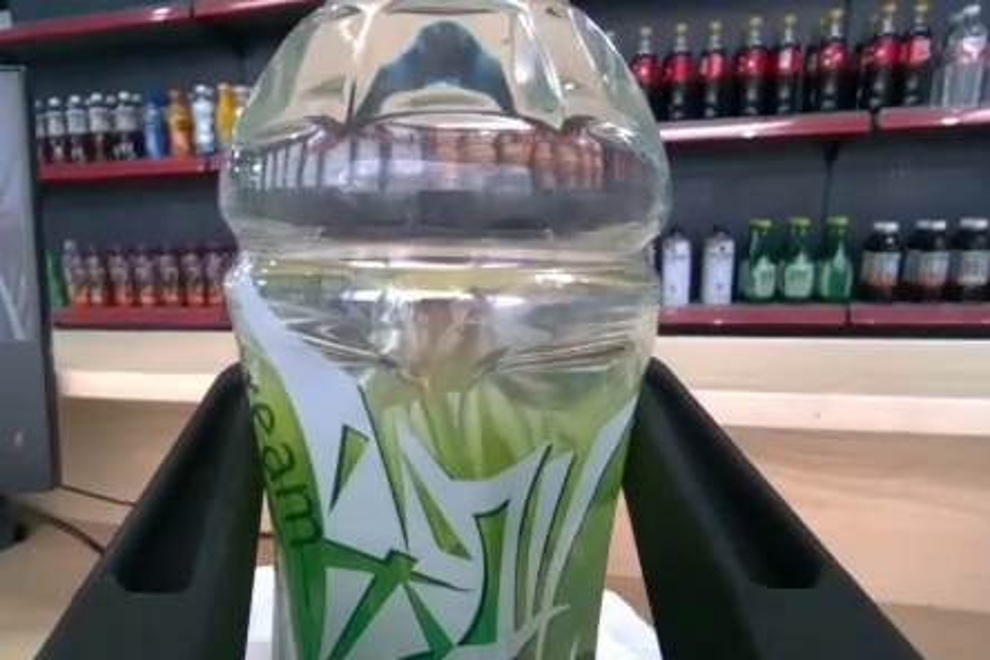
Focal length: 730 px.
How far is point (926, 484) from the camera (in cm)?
47.4
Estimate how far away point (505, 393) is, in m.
0.089
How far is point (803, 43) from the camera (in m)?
1.682
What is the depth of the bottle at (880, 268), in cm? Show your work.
Real size ~ 18.0 cm
Opposite edges: (876, 299), (887, 222)
Size in the image = sqrt((887 - 876)**2 + (299 - 222)**2) = 78 px
Distance from the camera = focal length * real size / size in the image = 730 * 18.0 / 78 = 168.5 cm
